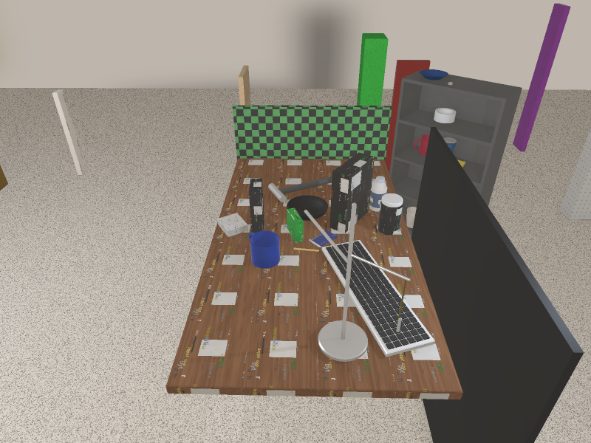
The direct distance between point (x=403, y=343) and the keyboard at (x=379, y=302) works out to 0.14 m.
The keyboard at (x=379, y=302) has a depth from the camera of 1.14 m.
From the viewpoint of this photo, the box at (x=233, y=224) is 1.43 m away.
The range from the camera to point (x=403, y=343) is 1.03 m.
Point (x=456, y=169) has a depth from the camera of 1.51 m.
